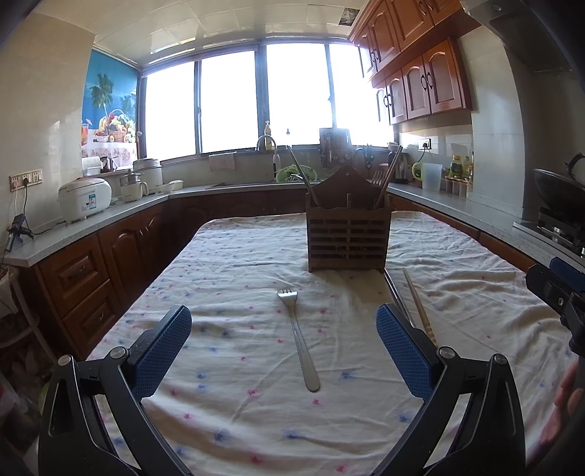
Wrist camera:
How far would I have to move to get from point (188, 188) to point (403, 287) in a straight line?
[1] 335.1 cm
[2] 176.2 cm
=> 2
Estimate the distance between the camera and point (356, 309).
[1] 28.6 cm
[2] 6.7 cm
[3] 3.2 cm
[4] 13.8 cm
=> 1
What's the depth of point (370, 213) in this frame?
[1] 64.1 cm
[2] 19.2 cm
[3] 35.1 cm
=> 3
Judging from the image, how far is point (356, 309) from point (370, 213)?
[1] 6.3 cm
[2] 10.1 cm
[3] 16.0 cm
=> 3
What's the depth to point (280, 128)?
[1] 192.4 cm
[2] 787.2 cm
[3] 389.2 cm
[4] 1592.3 cm
=> 1
Say the depth of point (262, 160).
[1] 184.6 cm
[2] 345.3 cm
[3] 645.9 cm
[4] 1208.1 cm
=> 1
Estimate how far from the lens point (403, 287) is.
[1] 32.4 cm
[2] 18.4 cm
=> 1
